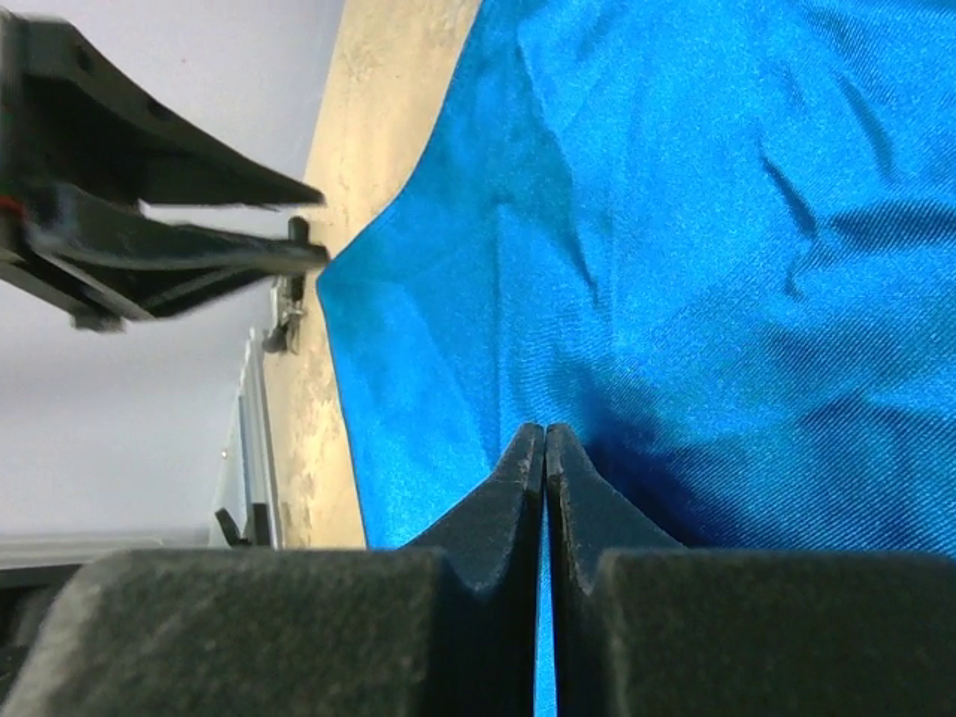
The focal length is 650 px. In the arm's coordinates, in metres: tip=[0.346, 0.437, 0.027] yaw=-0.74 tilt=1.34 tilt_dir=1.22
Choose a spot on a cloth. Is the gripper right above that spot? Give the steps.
Cloth: at (765, 242)
Spot straight below the gripper: (587, 438)
Gap right in the image ≈ 0.056 m
Gap up in the image ≈ 0.029 m
Image right, in the arm's axes = (cos(yaw), sin(yaw)) = (cos(-0.74), sin(-0.74)) = (0.738, -0.674)
Image up, in the arm's axes = (-sin(yaw), cos(yaw)) = (0.674, 0.738)
Move = gap right × image right + gap up × image up = 0.056 × (0.738, -0.674) + 0.029 × (0.674, 0.738) = (0.061, -0.016) m
Goal = tip + move = (0.346, 0.437) + (0.061, -0.016) = (0.407, 0.421) m
Distance to move = √(0.061² + (-0.016)²) = 0.063 m
Lined up (within 0.02 m)? 0.063 ≥ 0.02, so no
